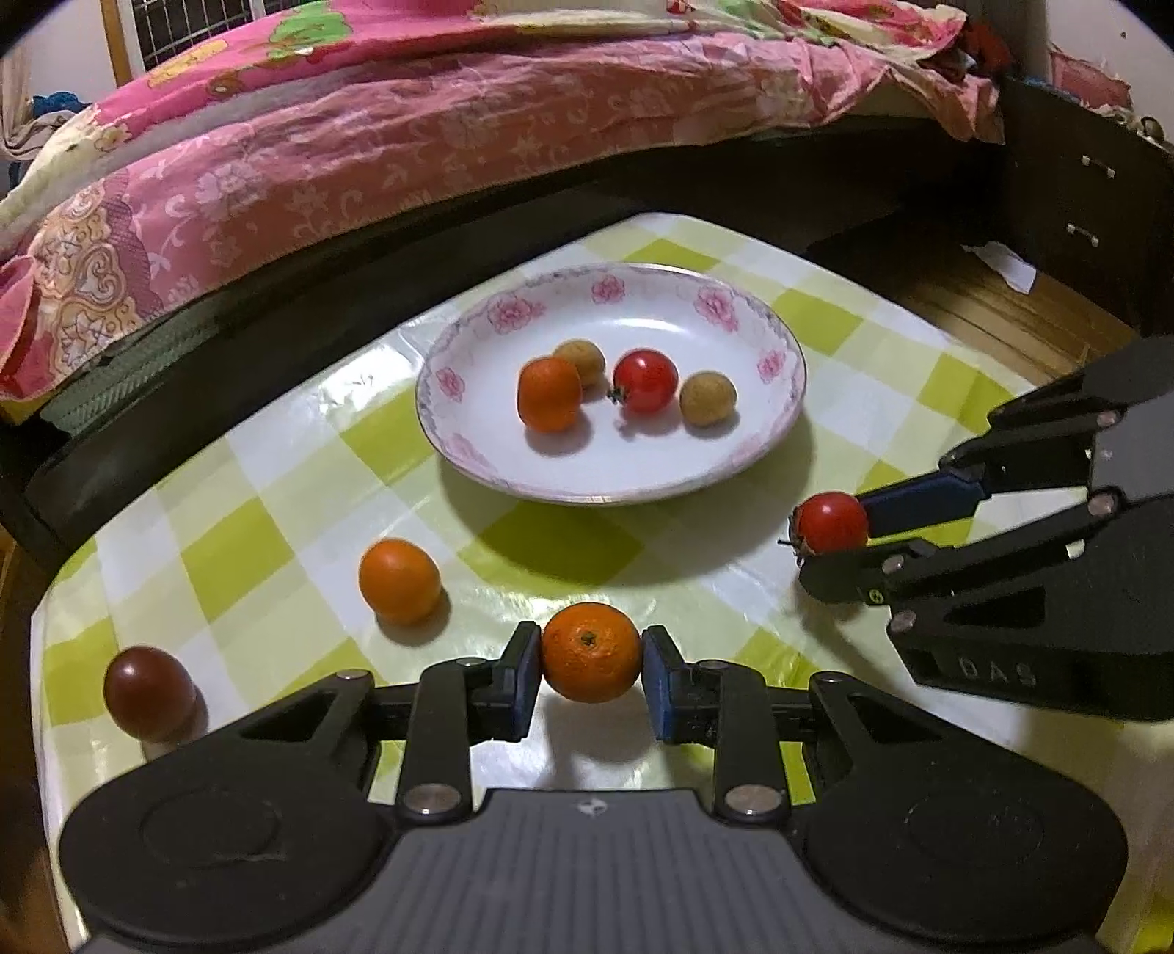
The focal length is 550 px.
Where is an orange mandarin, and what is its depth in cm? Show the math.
Pixel: (591, 652)
Edges: (591, 602), (591, 703)
Span in the image = 703 - 602 = 101 px
Physical span ~ 2.8 cm
Distance = focal length * physical span / span in the image = 550 * 2.8 / 101 = 15.2 cm
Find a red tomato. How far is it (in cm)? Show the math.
Pixel: (645, 380)
Edges: (646, 349), (646, 417)
Span in the image = 417 - 349 = 68 px
Physical span ~ 3.2 cm
Distance = focal length * physical span / span in the image = 550 * 3.2 / 68 = 25.9 cm
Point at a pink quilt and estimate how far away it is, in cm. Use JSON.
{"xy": [366, 147], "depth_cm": 26.5}
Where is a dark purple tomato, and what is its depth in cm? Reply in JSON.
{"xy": [150, 692], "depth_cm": 14.8}
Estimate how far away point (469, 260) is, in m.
0.343
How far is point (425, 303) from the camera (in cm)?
34.1
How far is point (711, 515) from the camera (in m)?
0.225
